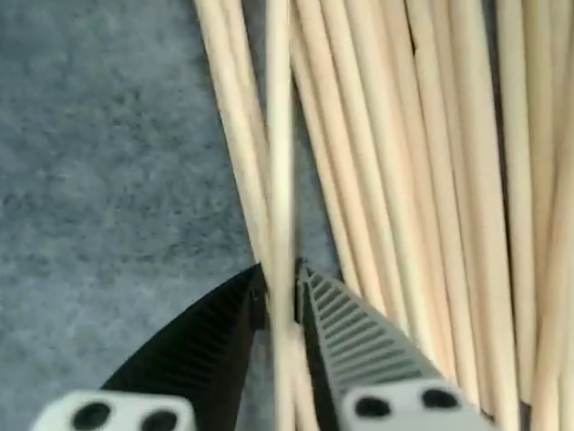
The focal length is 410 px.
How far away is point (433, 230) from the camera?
0.11 meters

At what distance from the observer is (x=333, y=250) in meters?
0.12

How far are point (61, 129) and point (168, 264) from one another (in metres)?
0.05

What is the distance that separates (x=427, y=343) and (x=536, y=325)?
0.102 ft

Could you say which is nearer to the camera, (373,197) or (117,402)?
(117,402)

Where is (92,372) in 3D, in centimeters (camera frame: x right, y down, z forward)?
(-6.3, 5.1, 13.5)

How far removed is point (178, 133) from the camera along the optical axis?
108 mm

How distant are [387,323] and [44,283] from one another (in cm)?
9.9

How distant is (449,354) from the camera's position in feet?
0.41

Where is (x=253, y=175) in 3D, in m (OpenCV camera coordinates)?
(-0.009, -0.010, 0.108)

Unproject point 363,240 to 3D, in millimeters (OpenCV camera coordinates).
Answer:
(21, 7, 113)

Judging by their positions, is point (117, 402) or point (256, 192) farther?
point (256, 192)

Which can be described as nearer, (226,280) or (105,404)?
(105,404)

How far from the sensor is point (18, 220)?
11.6 cm

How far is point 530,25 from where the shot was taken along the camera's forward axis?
0.10 meters

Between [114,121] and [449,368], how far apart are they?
0.12 metres

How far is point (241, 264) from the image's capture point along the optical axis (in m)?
0.12

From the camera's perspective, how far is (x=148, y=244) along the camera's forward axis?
11.8cm

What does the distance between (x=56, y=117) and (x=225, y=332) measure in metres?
0.07

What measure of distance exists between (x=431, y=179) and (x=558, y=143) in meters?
0.03

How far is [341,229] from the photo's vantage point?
114mm
